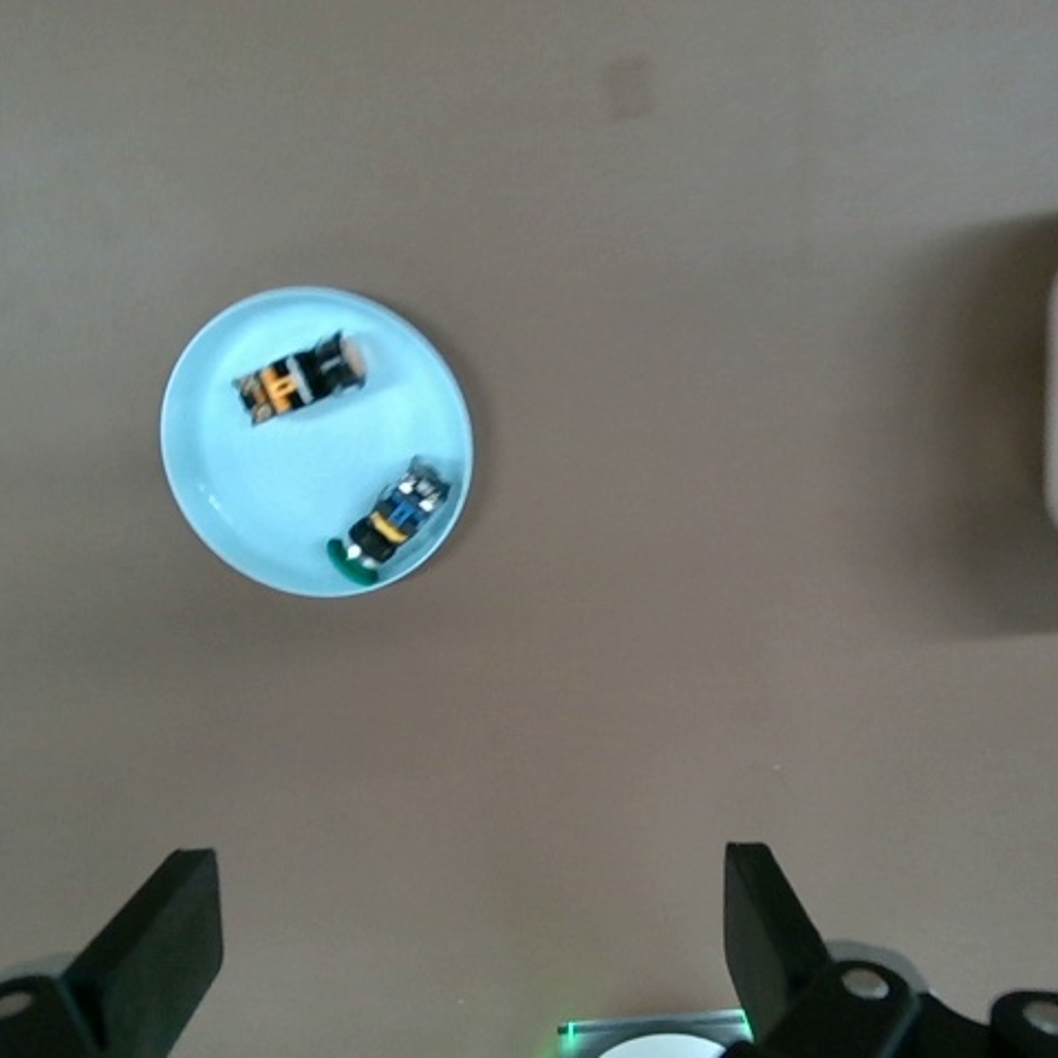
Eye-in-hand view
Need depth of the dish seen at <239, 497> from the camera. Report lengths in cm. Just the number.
53.4
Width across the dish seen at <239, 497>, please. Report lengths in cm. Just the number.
18.6
